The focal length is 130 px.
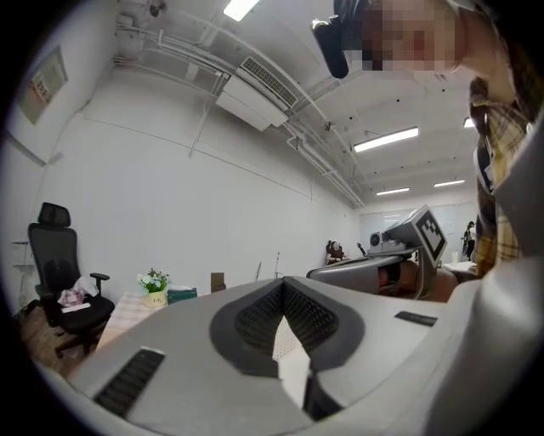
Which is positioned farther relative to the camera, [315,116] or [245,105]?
[315,116]

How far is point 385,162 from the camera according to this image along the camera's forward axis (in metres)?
3.26

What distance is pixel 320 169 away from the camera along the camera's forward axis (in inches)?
106.68

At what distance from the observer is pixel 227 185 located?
160.0cm

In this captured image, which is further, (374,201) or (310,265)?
(374,201)

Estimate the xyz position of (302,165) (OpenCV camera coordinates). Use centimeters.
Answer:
(49.8, -114.7, 283.7)

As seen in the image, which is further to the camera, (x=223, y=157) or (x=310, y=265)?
(x=310, y=265)

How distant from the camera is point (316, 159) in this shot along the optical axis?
7.958ft

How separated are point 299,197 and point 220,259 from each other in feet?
6.22

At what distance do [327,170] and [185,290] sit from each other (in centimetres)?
306.0

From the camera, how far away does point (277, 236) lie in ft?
7.03

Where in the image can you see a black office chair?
(59, 285)

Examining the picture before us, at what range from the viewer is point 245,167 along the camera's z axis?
5.919 feet

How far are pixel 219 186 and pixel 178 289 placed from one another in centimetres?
128.9

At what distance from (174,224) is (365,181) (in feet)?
18.70

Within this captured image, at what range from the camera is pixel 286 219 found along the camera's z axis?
7.651ft

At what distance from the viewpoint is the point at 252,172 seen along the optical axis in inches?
74.15

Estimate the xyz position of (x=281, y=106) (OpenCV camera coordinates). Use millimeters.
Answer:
(15, -1458, 1427)
